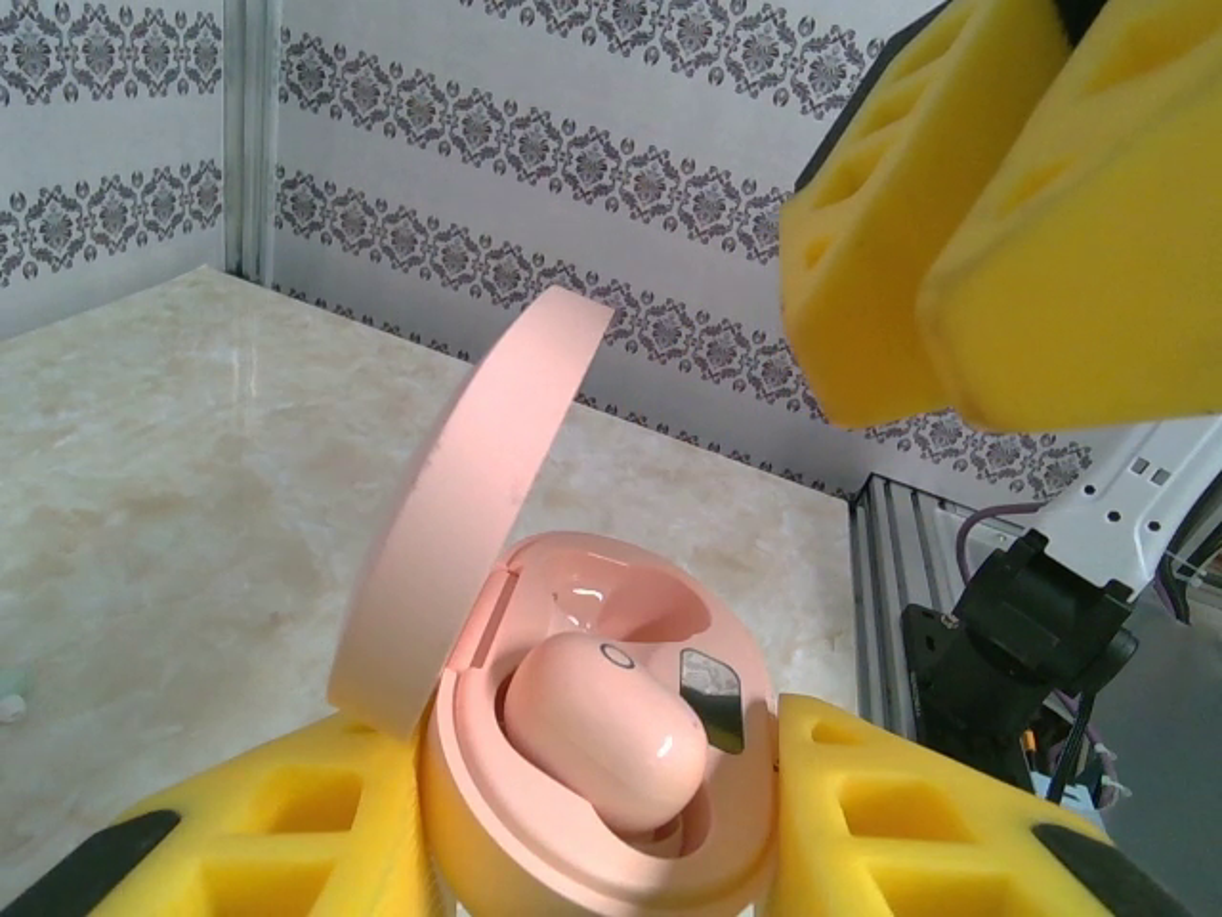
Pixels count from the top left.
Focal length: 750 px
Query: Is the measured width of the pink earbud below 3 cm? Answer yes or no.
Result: yes
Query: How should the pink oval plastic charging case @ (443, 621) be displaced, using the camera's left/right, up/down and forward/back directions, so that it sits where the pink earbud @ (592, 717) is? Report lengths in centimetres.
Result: right 1.4 cm, down 1.0 cm, forward 0.3 cm
